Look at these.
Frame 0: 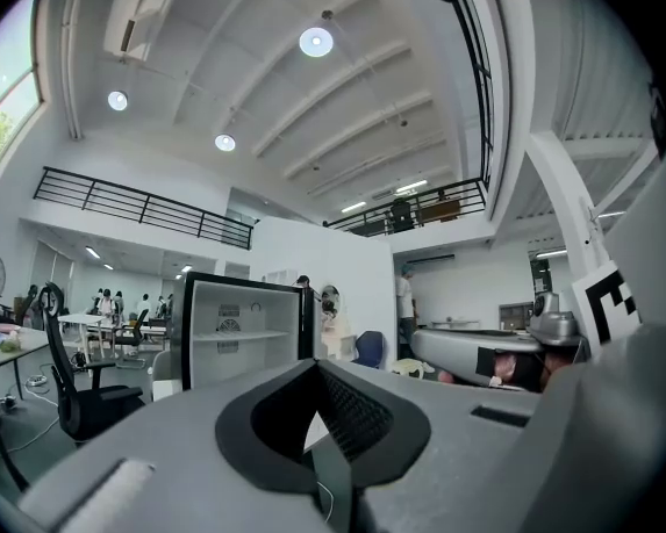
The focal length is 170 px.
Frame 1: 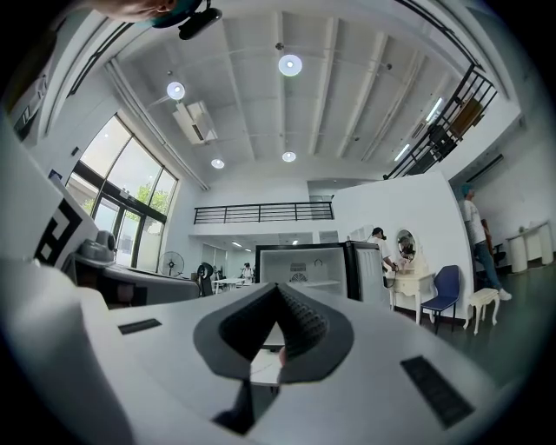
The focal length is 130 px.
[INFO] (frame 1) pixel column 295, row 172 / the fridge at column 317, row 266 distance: 529 cm
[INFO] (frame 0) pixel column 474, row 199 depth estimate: 329 cm
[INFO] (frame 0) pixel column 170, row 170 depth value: 294 cm
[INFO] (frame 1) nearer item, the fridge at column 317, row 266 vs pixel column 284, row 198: the fridge at column 317, row 266
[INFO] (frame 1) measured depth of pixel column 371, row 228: 253 cm
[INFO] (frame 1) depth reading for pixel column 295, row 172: 547 cm
